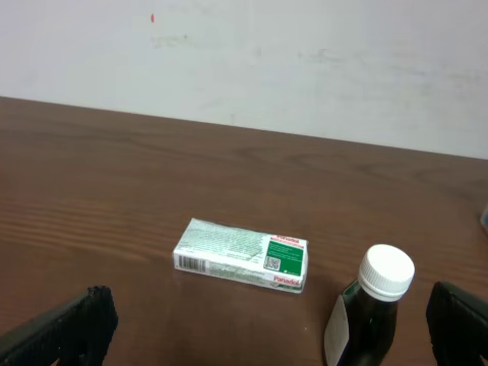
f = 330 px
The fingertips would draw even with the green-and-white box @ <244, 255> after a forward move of 0.173 m.
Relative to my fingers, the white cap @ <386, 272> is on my right.
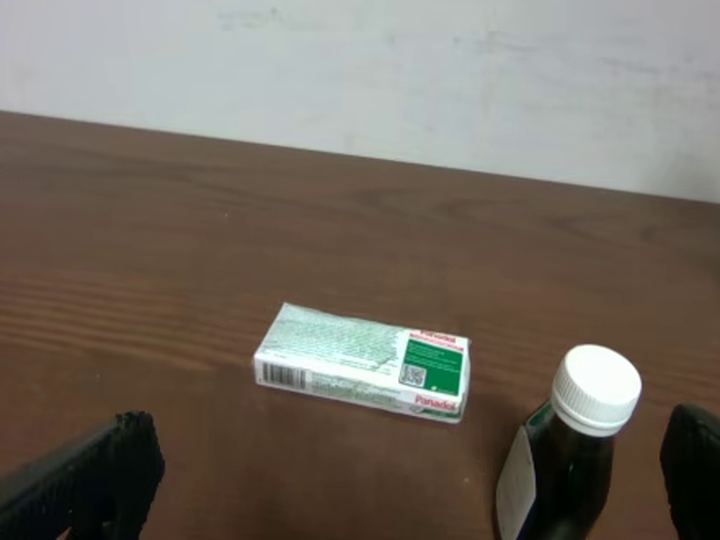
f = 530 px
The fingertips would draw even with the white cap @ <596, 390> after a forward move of 0.080 m.
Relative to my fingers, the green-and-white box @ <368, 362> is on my left.
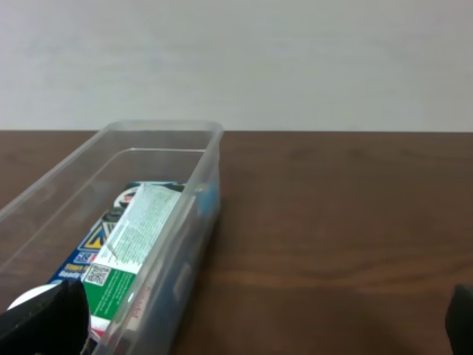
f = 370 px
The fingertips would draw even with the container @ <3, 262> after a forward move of 0.144 m.
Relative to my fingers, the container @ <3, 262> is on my left.
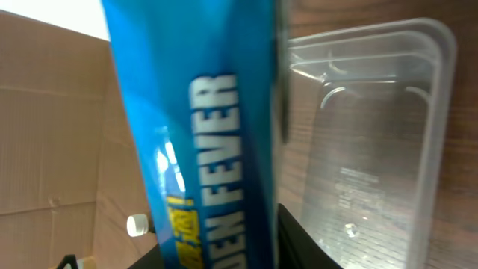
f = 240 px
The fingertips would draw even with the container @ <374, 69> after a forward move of 0.163 m.
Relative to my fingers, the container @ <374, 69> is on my right.
